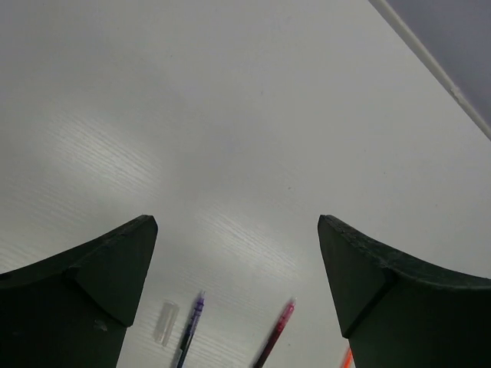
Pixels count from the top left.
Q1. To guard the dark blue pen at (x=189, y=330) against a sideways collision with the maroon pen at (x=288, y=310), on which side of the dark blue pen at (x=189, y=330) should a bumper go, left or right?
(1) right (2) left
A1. 1

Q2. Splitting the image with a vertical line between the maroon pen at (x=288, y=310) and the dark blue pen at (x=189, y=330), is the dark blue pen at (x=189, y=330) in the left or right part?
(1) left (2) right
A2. 1

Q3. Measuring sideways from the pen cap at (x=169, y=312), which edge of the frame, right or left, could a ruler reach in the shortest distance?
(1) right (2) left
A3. 2

